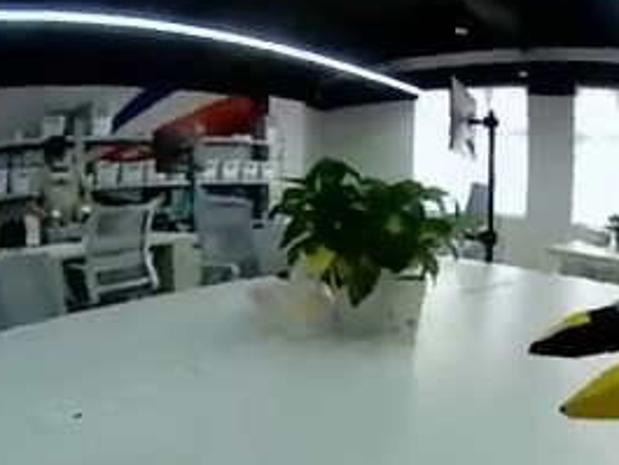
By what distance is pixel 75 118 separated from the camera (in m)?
5.282

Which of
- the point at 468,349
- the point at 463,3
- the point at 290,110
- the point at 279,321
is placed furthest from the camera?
the point at 290,110

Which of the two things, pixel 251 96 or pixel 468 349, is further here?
pixel 251 96

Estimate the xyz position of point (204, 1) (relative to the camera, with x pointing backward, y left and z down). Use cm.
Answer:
(-406.6, 93.9, -214.7)

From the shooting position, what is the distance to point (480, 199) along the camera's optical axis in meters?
2.381

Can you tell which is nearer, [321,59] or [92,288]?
[92,288]

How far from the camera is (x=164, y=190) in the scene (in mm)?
5592

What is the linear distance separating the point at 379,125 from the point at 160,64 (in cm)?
302.9

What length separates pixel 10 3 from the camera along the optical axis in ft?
10.207

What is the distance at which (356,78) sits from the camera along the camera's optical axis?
6664mm

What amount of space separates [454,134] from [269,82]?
506.7 centimetres

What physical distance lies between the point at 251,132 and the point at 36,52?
3249mm

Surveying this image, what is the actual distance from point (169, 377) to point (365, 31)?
501.9 cm

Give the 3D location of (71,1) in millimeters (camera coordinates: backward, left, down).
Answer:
(-3488, 1954, -2073)

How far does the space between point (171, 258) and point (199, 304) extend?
7.307 feet

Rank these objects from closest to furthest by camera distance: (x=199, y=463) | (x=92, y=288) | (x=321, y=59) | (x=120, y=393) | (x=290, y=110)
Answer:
(x=199, y=463), (x=120, y=393), (x=92, y=288), (x=321, y=59), (x=290, y=110)

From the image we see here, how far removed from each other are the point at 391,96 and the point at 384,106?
172mm

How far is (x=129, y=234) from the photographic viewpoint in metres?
3.090

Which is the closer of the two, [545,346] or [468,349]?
[545,346]

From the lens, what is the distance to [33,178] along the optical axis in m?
4.756

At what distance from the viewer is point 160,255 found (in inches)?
132.93

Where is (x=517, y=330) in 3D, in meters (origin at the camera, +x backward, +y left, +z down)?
(-0.975, -0.445, 0.194)

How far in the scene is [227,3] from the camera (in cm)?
419.3
